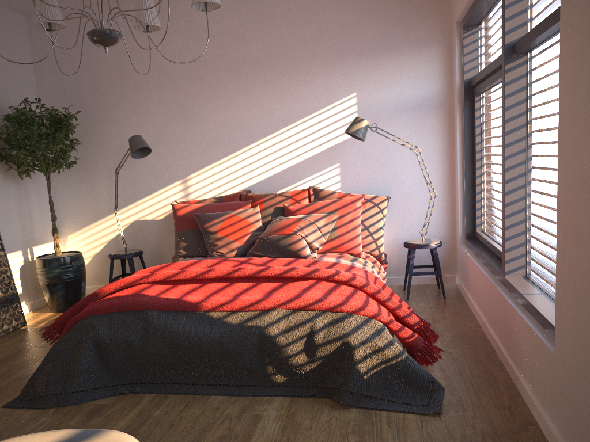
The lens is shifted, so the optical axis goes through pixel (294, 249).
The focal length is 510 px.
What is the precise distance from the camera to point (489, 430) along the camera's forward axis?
92.4 inches

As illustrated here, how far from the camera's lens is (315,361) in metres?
2.80

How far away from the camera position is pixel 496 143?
3787 millimetres

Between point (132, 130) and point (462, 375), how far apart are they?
396 cm

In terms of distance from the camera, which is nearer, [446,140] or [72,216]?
[446,140]

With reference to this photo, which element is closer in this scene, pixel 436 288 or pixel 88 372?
pixel 88 372

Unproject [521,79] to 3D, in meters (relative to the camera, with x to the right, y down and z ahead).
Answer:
(1.31, -0.99, 2.96)

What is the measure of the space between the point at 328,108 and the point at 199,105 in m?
1.28

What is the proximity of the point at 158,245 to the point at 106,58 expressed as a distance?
1936mm

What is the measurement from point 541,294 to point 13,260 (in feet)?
14.9

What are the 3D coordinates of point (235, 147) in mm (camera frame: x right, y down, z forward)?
(-585, -1012, 5055)

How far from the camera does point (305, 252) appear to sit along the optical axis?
3.94 m

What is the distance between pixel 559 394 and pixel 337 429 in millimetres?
989

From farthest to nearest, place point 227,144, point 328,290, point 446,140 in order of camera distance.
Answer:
point 227,144 > point 446,140 > point 328,290

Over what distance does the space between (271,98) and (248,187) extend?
2.91 ft

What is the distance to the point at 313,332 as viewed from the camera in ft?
9.28

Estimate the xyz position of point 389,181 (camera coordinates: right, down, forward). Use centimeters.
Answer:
(90, -65, 488)

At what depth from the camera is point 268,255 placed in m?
4.07

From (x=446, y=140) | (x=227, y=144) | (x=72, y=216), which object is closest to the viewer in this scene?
(x=446, y=140)

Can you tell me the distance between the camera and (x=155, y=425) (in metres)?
2.62

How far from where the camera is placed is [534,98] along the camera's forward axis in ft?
9.27

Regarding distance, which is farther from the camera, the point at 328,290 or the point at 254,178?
the point at 254,178

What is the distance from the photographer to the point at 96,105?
521 cm
